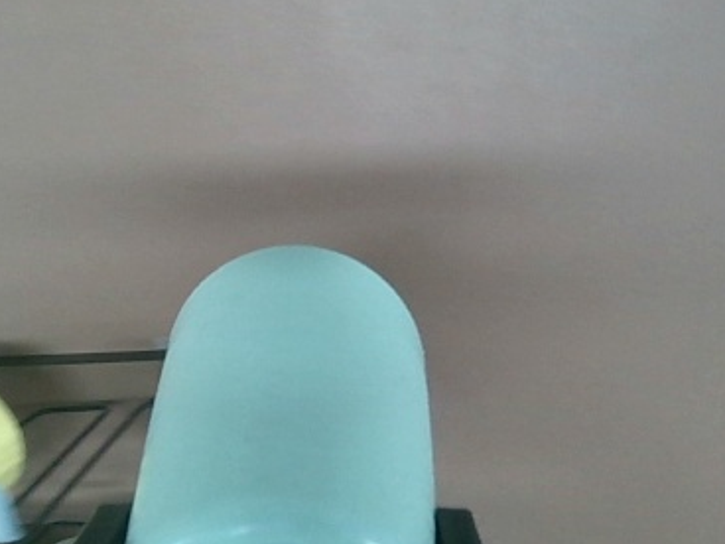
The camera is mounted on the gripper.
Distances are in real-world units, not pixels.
How far is the spot at (67, 436) located from the spot at (377, 253)?
21.2 centimetres.

Does the spot at (377, 253) lie beyond 60 centimetres of the camera? True or false?
False.

i need the depth for the spot at (548, 125)
39.3 centimetres.

The spot at (44, 215) to the spot at (607, 408), how far?
33.0 centimetres.

